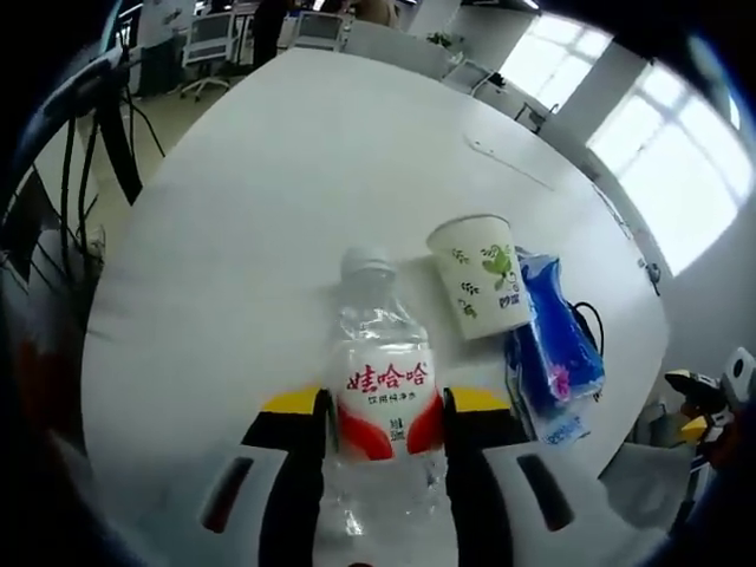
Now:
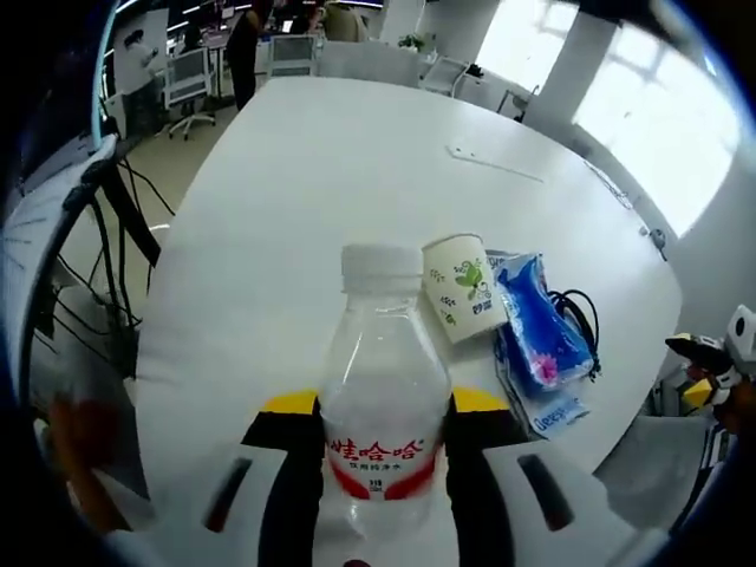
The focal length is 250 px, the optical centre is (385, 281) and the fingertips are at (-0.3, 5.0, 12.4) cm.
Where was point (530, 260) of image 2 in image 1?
[552, 262]
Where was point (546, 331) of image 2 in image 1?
[562, 340]
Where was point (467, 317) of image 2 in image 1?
[490, 310]
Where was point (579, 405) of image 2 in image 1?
[580, 425]
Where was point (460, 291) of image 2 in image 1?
[486, 278]
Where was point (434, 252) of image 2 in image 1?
[457, 229]
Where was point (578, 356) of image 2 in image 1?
[593, 371]
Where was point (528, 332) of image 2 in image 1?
[545, 339]
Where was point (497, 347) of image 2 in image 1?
[510, 352]
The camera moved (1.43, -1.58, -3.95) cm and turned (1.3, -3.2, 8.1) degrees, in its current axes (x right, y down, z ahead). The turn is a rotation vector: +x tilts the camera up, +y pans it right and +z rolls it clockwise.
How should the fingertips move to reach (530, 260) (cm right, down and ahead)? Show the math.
In image 1: (552, 262)
Lens distortion: too large to triangulate
Depth ~ 23.5 cm
Right of the camera ~ 15.6 cm
Down from the camera ~ -2.3 cm
Offset = (right, down, depth) - fingertips = (15.6, -2.3, 23.5) - (-0.3, 5.0, 12.4) = (15.9, -7.3, 11.1) cm
Is that point where the fingertips would close? no
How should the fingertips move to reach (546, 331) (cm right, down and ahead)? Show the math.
In image 1: (562, 340)
Lens distortion: too large to triangulate
Depth ~ 20.2 cm
Right of the camera ~ 15.6 cm
Down from the camera ~ 4.8 cm
Offset = (right, down, depth) - fingertips = (15.6, 4.8, 20.2) - (-0.3, 5.0, 12.4) = (15.9, -0.2, 7.8) cm
Is that point where the fingertips would close? no
